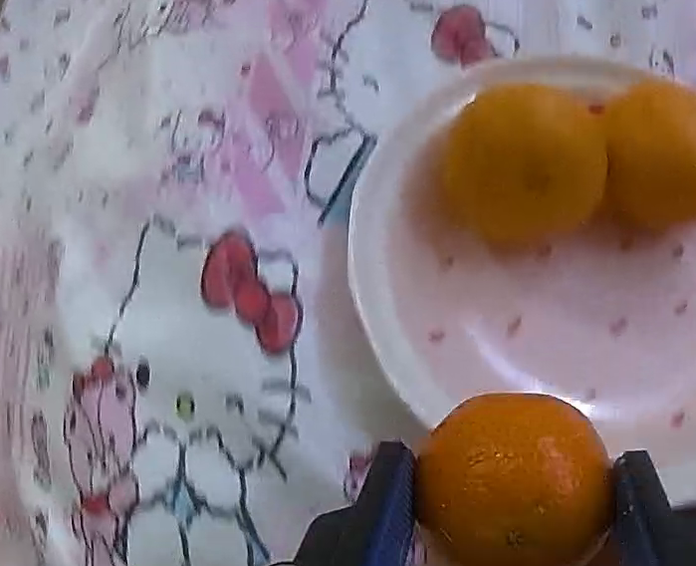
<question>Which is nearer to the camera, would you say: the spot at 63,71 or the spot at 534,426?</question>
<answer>the spot at 534,426</answer>
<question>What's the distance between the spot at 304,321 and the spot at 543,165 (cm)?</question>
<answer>10.2 centimeters</answer>
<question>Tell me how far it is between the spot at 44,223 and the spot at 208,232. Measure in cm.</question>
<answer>9.5 centimeters</answer>
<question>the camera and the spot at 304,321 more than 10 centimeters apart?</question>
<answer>yep</answer>
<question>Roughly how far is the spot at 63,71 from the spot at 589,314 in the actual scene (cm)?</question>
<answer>29.3 centimeters</answer>
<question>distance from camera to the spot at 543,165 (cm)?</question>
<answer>20.4 centimeters</answer>
